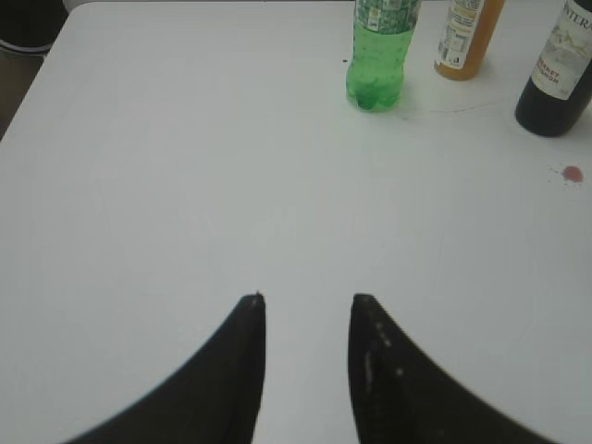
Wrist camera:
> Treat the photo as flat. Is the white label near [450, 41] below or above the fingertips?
Above
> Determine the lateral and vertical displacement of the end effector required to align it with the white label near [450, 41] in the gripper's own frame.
Right by 15.1cm and up by 7.0cm
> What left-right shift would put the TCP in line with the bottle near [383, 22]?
Right by 6.7cm
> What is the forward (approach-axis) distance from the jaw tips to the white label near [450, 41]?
39.9cm
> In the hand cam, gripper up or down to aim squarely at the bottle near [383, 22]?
Up
